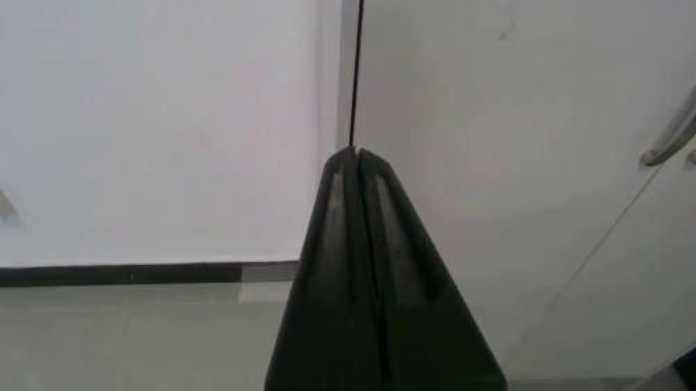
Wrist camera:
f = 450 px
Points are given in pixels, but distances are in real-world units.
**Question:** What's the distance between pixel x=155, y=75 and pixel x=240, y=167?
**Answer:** 17.7 centimeters

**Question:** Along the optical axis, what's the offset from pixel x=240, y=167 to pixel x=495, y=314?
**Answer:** -14.9 centimeters

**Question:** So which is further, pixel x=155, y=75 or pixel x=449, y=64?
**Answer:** pixel x=155, y=75

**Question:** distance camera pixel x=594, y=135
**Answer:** 31.3 centimeters

